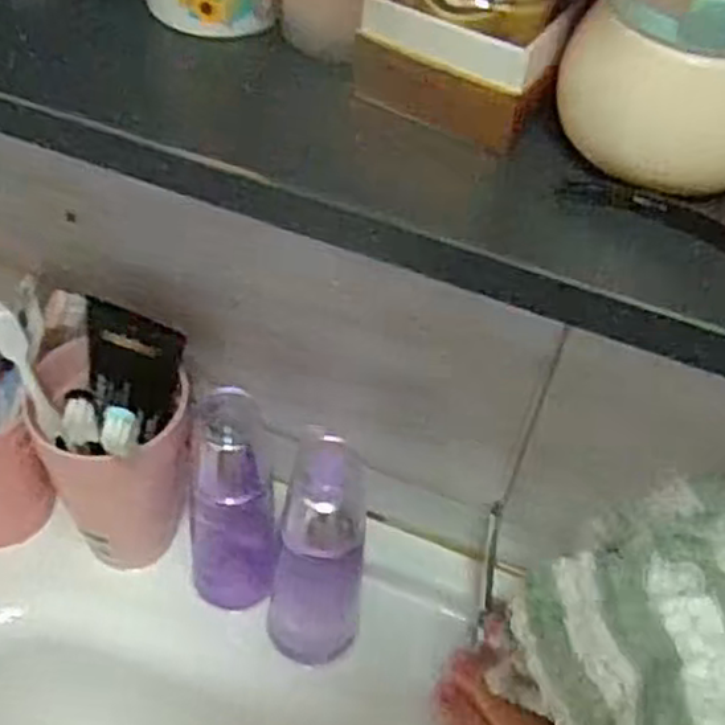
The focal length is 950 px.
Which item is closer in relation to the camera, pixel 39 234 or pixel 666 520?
pixel 666 520

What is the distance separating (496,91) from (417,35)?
0.03 m

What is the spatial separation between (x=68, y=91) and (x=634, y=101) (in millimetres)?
200

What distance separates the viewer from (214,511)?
502 mm

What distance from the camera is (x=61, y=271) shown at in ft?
1.66

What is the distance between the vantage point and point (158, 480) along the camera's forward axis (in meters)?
0.51

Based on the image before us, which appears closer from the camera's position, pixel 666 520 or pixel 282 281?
pixel 666 520

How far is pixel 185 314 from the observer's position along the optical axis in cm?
50.2

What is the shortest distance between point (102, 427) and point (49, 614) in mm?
195

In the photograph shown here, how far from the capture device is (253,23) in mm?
308

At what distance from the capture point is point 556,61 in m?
0.27

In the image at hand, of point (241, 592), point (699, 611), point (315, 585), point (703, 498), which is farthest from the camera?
point (241, 592)

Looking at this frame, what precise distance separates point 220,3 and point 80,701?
0.42 m

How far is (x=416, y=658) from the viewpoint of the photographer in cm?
57.5

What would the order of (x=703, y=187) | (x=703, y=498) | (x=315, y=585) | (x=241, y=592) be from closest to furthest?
(x=703, y=187), (x=703, y=498), (x=315, y=585), (x=241, y=592)

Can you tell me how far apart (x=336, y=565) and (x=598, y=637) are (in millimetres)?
175

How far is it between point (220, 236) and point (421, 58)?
0.24 m

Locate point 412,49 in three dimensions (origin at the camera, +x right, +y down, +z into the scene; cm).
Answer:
(1.4, -9.0, 27.4)

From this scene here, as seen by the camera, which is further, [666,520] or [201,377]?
[201,377]

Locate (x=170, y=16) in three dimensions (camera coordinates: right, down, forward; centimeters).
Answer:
(-6.2, -11.2, 30.6)

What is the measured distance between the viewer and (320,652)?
1.729 feet

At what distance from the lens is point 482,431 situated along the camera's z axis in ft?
1.64

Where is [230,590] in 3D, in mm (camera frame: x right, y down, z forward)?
(-76, 132, 548)
